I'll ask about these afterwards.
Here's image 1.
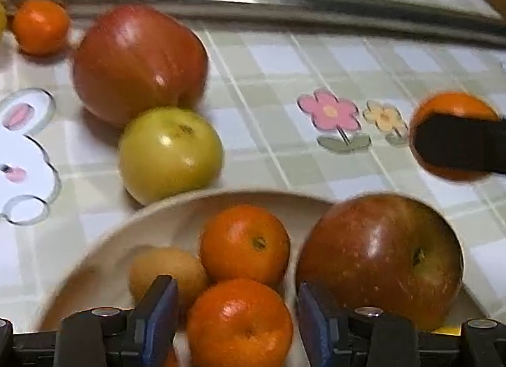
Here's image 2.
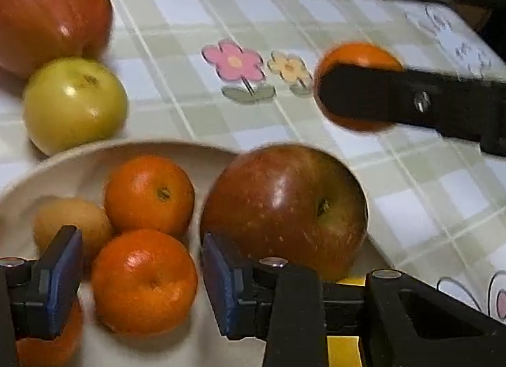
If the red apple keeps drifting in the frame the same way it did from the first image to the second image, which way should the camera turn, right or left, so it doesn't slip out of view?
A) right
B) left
B
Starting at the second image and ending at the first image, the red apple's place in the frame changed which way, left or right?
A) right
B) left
A
